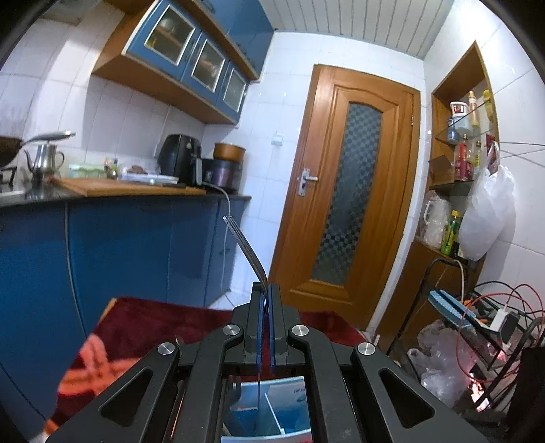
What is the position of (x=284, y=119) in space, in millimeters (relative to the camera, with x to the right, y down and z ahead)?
(120, -818, 1359)

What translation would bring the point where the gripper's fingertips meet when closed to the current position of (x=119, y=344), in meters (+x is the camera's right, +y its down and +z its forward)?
(-0.239, 0.145, 0.111)

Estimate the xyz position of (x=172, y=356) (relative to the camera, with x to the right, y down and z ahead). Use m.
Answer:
(-0.033, 0.043, 0.059)

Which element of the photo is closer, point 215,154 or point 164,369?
point 164,369

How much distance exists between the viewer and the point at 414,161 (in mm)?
1143

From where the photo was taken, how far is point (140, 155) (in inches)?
39.99

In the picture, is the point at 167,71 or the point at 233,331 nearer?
the point at 233,331

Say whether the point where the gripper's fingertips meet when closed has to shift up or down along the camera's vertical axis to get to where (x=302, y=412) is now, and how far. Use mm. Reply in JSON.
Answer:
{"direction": "down", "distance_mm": 190}

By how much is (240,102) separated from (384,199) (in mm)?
1251

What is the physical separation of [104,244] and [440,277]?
3.705 feet

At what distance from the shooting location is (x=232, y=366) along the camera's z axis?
0.211ft

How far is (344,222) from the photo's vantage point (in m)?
1.322

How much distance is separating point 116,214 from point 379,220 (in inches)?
55.98

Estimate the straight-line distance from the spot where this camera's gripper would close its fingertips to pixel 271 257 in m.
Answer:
1.413

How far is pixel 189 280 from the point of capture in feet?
3.420

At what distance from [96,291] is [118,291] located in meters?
0.096

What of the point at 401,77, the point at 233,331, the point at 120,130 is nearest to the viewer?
the point at 233,331

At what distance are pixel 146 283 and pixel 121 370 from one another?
58.9 cm

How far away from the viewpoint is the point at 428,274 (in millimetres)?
486

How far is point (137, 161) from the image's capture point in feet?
3.311

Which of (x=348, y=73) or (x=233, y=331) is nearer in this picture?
(x=233, y=331)

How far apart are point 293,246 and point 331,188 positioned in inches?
17.87

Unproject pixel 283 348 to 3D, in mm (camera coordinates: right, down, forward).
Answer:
(6, 44, 72)

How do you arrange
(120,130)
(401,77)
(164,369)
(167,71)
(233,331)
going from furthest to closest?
(401,77), (120,130), (167,71), (233,331), (164,369)

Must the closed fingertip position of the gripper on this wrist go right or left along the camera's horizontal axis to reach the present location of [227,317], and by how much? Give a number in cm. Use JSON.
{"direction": "left", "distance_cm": 8.7}

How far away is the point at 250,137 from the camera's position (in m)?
1.446

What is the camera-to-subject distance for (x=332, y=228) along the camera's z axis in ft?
4.403
